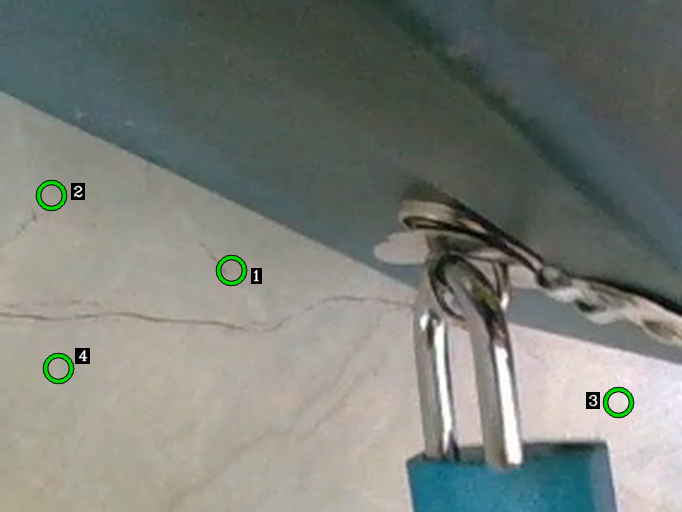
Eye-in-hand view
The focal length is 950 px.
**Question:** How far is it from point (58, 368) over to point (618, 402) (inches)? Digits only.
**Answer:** 7.3

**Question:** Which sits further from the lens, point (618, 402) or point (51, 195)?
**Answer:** point (618, 402)

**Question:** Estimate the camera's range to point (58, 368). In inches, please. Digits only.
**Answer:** 4.7

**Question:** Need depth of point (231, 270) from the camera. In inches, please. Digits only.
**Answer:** 5.5

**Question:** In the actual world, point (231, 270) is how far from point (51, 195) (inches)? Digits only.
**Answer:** 1.3

